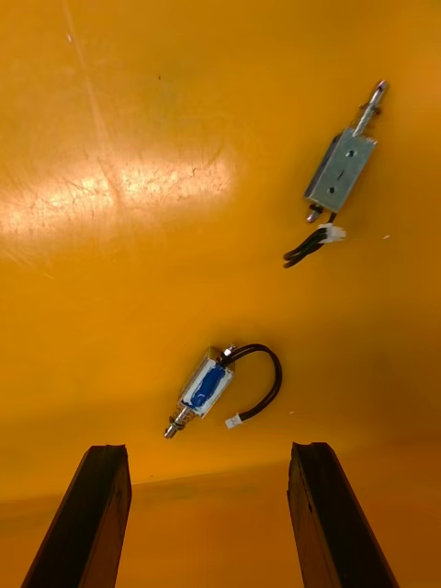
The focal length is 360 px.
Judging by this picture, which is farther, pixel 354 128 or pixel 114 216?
pixel 114 216

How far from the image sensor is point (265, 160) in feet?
0.512

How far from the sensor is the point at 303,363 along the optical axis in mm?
180

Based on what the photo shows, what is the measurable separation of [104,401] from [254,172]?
0.456 ft

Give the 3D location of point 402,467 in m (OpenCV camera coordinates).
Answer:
(0.096, 0.091, 0.179)

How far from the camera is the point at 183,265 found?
6.69 inches

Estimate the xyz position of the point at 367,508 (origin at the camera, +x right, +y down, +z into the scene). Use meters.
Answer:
(0.071, 0.103, 0.164)

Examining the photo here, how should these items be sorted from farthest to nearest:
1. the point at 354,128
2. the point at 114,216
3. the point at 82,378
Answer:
the point at 82,378 → the point at 114,216 → the point at 354,128

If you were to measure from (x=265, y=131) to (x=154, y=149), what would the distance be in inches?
1.91

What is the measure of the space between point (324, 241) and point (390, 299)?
0.045 meters

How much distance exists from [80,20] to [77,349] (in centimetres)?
14.7

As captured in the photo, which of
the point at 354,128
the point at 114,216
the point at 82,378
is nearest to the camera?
the point at 354,128

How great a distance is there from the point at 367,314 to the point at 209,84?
0.410 ft

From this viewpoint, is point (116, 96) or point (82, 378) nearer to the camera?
point (116, 96)

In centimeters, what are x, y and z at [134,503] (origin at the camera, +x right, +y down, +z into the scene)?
(-4.2, 12.0, 19.6)

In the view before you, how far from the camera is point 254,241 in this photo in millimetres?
166

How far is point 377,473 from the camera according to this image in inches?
7.05

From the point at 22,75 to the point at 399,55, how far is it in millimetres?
157

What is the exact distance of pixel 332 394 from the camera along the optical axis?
18.3cm

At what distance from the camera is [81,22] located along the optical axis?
14.6cm

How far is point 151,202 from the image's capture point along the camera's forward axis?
0.163 m

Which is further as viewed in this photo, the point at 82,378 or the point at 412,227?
the point at 82,378

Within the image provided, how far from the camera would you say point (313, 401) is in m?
0.185
